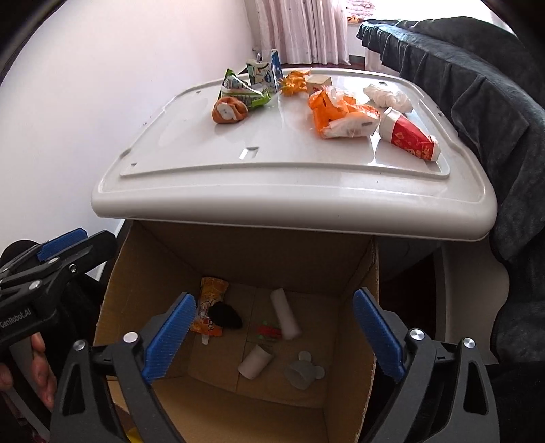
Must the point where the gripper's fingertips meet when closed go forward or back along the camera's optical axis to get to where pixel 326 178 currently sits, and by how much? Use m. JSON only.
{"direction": "forward", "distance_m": 0.069}

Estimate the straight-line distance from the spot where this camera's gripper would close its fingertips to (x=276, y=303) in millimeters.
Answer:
338

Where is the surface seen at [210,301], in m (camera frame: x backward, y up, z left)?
(-0.471, -0.155, 0.154)

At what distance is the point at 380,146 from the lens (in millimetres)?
214

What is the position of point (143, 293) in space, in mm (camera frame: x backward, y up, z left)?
(-307, -99, 231)

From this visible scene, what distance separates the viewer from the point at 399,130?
0.190m

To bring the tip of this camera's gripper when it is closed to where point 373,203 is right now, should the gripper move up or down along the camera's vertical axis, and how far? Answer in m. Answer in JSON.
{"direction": "up", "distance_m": 0.065}

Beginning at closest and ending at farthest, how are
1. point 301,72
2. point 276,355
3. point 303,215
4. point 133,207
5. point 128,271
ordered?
point 303,215
point 133,207
point 128,271
point 301,72
point 276,355

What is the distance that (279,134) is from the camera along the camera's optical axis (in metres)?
0.251

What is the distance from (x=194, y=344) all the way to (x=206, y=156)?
0.436m

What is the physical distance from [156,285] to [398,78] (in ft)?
2.300

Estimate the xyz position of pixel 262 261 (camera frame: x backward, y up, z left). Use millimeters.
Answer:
(-341, -40, 20)

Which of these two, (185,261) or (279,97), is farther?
(185,261)

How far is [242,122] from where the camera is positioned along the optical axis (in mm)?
288

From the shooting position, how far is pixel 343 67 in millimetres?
1302

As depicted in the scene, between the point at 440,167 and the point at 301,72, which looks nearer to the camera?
the point at 440,167

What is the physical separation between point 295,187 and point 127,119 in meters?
0.756

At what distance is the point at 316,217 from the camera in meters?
0.180

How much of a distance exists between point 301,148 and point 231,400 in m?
0.481

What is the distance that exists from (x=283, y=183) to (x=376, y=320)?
156 mm

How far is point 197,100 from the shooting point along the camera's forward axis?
15.27 inches

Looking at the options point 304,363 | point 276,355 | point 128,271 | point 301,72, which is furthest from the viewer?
point 276,355

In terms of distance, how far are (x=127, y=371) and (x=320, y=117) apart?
297 millimetres

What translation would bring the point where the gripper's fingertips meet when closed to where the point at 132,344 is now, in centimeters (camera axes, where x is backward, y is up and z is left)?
(7.1, -0.4, 5.5)

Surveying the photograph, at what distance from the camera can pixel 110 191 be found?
266mm

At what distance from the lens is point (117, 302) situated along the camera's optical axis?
0.812 feet

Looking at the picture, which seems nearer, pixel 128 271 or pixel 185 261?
pixel 128 271
